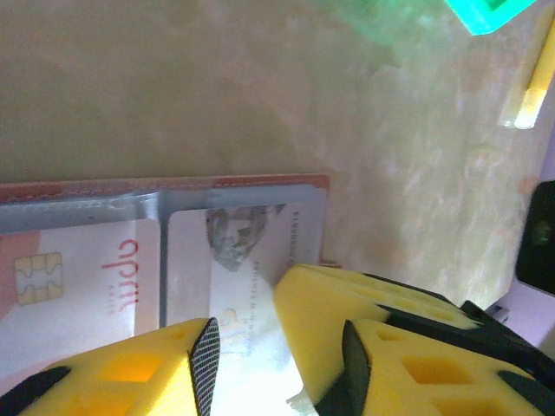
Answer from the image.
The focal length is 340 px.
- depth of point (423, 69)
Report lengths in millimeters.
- 190 mm
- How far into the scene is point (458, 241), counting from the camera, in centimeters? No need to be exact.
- 29 cm
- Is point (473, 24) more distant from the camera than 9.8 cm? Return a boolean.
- true
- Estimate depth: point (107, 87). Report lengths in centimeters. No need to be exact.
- 9 cm
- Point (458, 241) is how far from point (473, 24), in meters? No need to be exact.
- 0.19 m
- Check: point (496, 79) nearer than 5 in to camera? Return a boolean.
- false
